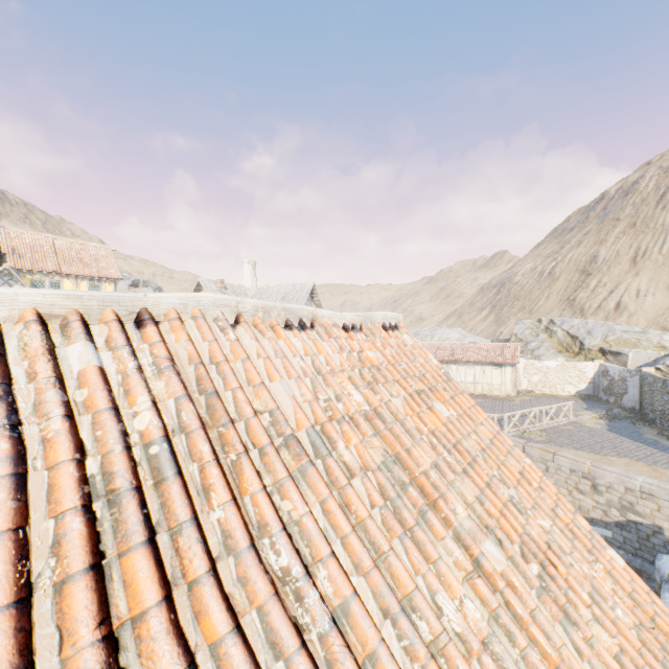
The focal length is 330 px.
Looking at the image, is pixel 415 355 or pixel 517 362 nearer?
pixel 415 355

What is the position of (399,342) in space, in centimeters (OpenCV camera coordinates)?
(88, 11, 452)

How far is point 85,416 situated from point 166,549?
0.72m

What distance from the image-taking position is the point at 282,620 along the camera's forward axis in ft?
4.53

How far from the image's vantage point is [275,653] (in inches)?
52.1

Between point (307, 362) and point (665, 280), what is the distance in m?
65.9

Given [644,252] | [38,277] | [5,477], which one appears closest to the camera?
[5,477]

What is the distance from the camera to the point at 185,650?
1.16 metres

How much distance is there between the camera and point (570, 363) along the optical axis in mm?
29766

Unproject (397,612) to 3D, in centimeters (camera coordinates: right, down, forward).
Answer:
(32, 141, 170)

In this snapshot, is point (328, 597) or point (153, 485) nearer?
point (153, 485)

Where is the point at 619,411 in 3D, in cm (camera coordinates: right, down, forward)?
(2042, 551, 2398)

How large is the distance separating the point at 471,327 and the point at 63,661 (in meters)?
79.8

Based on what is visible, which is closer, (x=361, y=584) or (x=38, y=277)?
(x=361, y=584)

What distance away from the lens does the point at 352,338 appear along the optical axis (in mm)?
3852

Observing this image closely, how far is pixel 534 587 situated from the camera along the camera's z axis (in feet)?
8.16

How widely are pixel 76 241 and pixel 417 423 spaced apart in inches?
1303

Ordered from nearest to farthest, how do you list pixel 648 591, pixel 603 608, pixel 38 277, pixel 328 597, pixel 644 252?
pixel 328 597 → pixel 603 608 → pixel 648 591 → pixel 38 277 → pixel 644 252

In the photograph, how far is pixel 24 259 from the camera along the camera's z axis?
23.2 m

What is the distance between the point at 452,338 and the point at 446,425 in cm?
4469

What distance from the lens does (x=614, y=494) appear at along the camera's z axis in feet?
44.5

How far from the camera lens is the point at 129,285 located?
6525 centimetres

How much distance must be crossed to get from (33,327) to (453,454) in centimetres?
328
